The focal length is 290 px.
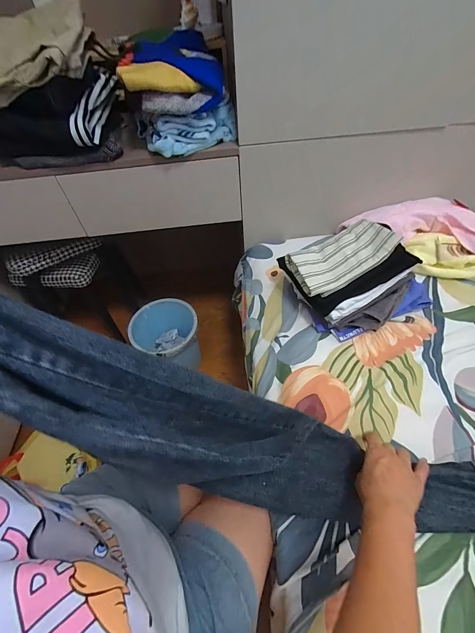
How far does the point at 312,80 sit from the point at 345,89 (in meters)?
0.086

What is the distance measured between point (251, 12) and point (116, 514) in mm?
695

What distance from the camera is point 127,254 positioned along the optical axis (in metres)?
1.165

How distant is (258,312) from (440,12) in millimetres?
635

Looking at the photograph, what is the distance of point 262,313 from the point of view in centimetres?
72.8

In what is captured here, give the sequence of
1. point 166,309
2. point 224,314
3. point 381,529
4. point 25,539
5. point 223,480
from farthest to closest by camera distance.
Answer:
point 224,314, point 166,309, point 223,480, point 381,529, point 25,539

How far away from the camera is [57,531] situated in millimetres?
230

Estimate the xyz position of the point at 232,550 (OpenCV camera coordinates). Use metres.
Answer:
(-0.008, 0.354, 0.440)

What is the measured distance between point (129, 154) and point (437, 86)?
0.707 metres

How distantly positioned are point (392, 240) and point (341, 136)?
0.300m

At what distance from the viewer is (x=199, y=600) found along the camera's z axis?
0.383 metres

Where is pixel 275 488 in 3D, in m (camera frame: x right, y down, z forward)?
(0.055, 0.246, 0.417)

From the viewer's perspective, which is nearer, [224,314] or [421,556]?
[421,556]

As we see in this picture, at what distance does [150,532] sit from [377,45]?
0.852m

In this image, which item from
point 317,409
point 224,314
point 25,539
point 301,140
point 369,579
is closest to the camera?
point 25,539

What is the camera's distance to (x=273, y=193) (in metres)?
0.858

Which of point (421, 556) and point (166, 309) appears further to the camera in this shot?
point (166, 309)

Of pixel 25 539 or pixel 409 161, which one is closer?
pixel 25 539

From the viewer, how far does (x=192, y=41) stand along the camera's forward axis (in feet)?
2.297

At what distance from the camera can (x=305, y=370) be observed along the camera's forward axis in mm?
605

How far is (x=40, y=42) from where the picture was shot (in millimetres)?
546

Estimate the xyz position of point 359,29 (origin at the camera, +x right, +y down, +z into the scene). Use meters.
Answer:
(0.199, -0.468, 0.475)

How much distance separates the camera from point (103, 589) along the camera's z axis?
198mm
